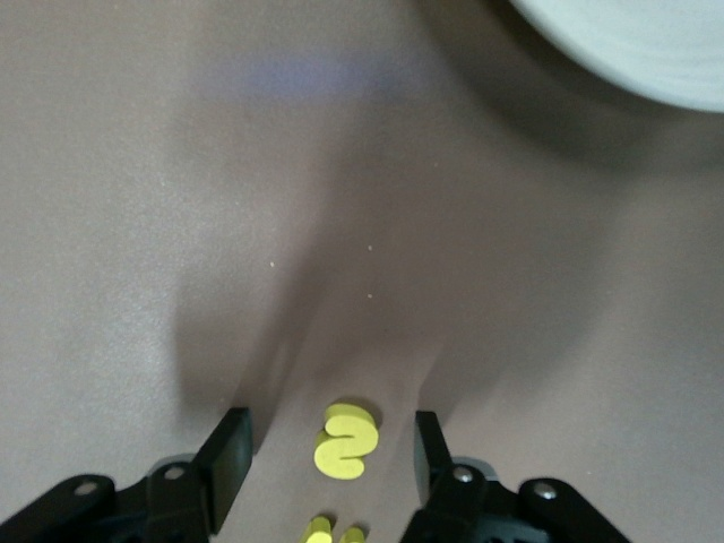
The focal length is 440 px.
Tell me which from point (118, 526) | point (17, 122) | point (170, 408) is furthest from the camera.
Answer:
point (170, 408)

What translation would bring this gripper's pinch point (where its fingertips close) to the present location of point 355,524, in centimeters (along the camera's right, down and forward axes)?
(0.7, 3.8, 0.5)

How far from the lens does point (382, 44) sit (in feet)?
0.43

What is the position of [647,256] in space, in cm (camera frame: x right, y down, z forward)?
(10.3, -0.6, 15.9)

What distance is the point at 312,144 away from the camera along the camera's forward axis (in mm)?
136

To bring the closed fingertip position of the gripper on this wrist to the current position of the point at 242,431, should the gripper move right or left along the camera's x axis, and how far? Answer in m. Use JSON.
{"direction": "left", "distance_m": 0.030}

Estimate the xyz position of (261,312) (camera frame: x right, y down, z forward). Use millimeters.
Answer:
(-34, 13, 146)

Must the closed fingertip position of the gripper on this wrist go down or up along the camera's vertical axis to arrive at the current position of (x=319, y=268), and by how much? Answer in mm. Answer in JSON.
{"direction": "up", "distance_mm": 61}

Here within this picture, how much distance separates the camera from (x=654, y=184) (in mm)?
152

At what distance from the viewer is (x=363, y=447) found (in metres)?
0.16

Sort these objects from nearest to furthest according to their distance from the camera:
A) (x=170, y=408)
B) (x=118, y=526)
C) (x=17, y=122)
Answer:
1. (x=118, y=526)
2. (x=17, y=122)
3. (x=170, y=408)

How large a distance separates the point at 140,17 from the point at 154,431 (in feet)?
0.43

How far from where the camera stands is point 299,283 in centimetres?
14.5

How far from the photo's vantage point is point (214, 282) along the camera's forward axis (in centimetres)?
14.2

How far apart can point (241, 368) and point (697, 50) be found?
0.577 feet

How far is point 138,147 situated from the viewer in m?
0.13

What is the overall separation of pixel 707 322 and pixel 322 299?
5.88 inches

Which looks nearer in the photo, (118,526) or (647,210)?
(118,526)

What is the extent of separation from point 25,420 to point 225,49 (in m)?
0.14

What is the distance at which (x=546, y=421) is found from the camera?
0.17 m

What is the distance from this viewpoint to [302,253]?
143 mm

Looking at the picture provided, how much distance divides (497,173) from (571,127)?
1.14 inches

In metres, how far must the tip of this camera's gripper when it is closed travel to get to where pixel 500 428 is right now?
0.06

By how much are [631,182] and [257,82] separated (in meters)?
0.13

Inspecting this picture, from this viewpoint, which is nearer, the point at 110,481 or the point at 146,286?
the point at 110,481

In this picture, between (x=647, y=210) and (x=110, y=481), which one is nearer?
(x=110, y=481)

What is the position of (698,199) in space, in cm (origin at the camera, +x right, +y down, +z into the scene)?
(12.0, -2.6, 15.6)
